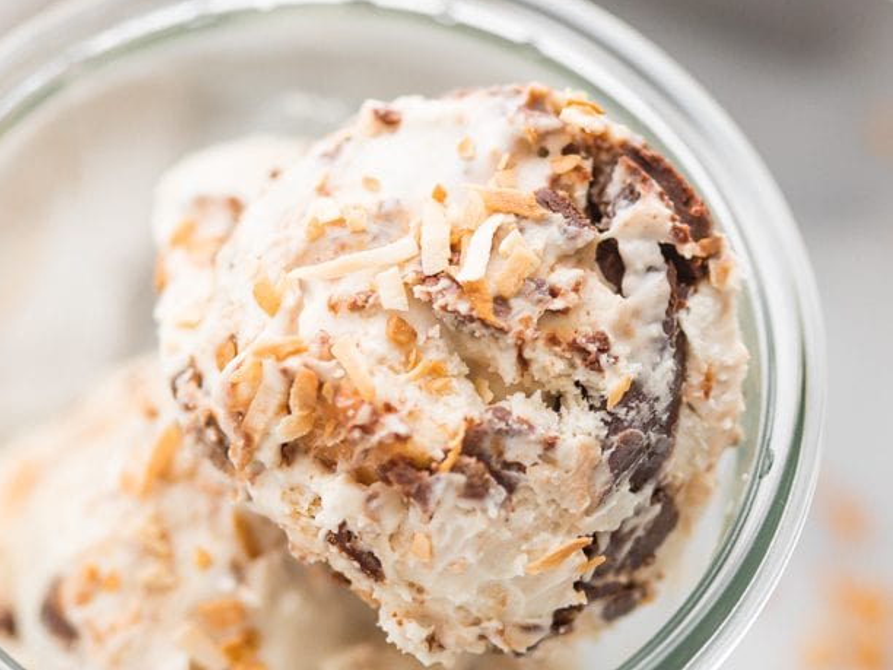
### How far is the toasted coconut flake near (359, 260) from where the picture was taken?
A) 12.5 centimetres
B) 6.3 centimetres
C) 3.1 centimetres
D) 25.1 centimetres
D

### distance camera the surface at (826, 533)
A) 35.9 centimetres
B) 19.6 centimetres
A

### What depth does the camera see the surface at (559, 574) at?
A) 54.7 centimetres
B) 25.1 centimetres
C) 37.1 centimetres
B

### Less than 45 centimetres between the lens and the scoop of ice cream near (200, 603)?
A) No
B) Yes
B

### What is the Euclidean distance between the chocolate chunk near (648, 412) and the scoop of ice cream near (200, 603)?
A) 8.5 centimetres
B) 5.6 centimetres
B

